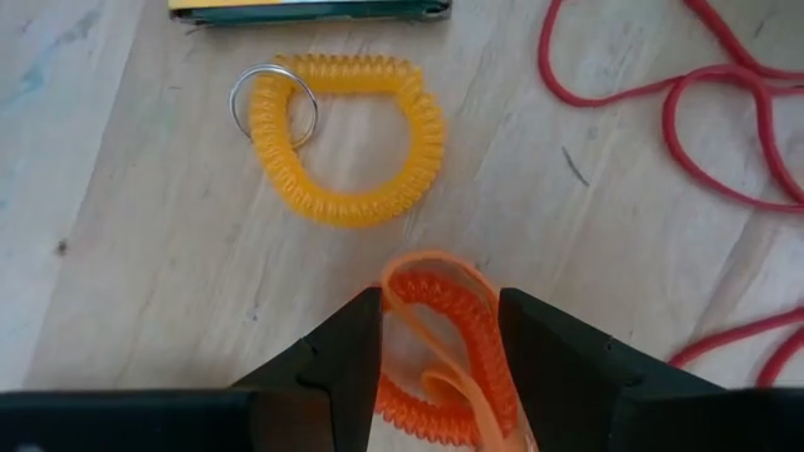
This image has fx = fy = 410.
Question: gripper has to go left to reach the yellow coil at x=333, y=74? (Y/N)
Answer: Y

Question: Lateral shift needed to align the end effector with the orange coil at x=456, y=422? [meters] Tell me briefly.
Answer: Roughly 0.005 meters to the right.

Question: How far in front of the tool tip does the yellow coil at x=333, y=74 sit along the approach axis, ignoring sideways offset? [meters] Tell me briefly.
Answer: 0.021 meters more.

